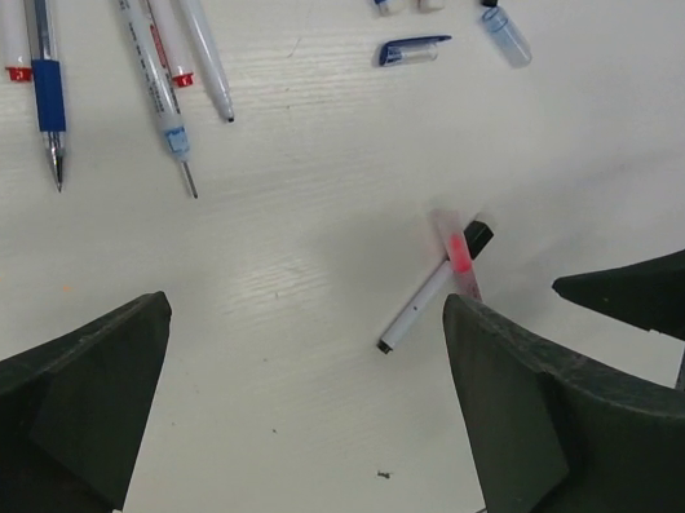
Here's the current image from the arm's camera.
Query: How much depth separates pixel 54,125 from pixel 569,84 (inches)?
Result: It's 5.7 in farther away.
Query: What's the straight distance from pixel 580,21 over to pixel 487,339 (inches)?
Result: Looks like 12.6 in.
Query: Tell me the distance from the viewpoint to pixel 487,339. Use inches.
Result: Its depth is about 4.4 in.
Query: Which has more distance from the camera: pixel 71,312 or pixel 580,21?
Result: Probably pixel 580,21.
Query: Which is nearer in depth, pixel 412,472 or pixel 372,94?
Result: Pixel 372,94 is closer to the camera.
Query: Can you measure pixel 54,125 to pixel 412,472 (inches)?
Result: Around 11.8 in.
